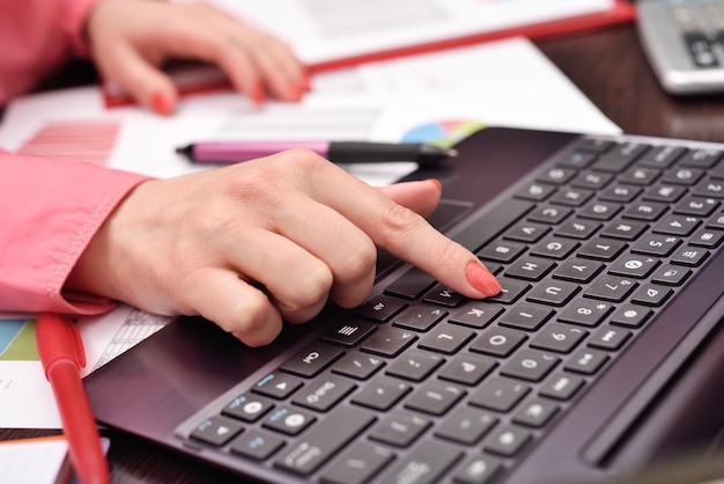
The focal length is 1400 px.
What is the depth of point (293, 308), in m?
0.57
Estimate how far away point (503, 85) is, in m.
0.86
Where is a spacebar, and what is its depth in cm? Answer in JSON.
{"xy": [492, 224], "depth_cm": 64.1}
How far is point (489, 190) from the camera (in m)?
0.68
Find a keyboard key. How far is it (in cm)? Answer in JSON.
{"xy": [322, 441], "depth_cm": 50.2}
